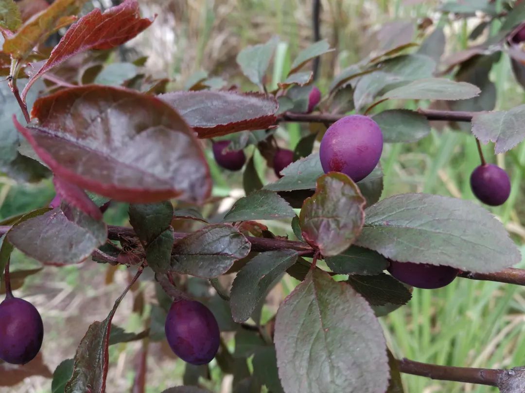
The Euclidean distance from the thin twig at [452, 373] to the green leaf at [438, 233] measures 9.3 cm.
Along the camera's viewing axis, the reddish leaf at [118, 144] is 15.6 cm out.
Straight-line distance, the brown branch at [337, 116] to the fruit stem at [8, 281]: 15.8 cm.
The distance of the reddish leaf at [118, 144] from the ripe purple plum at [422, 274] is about 10.5 cm.
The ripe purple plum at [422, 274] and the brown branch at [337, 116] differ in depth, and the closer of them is the ripe purple plum.
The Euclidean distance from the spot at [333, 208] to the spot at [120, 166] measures 6.4 cm.
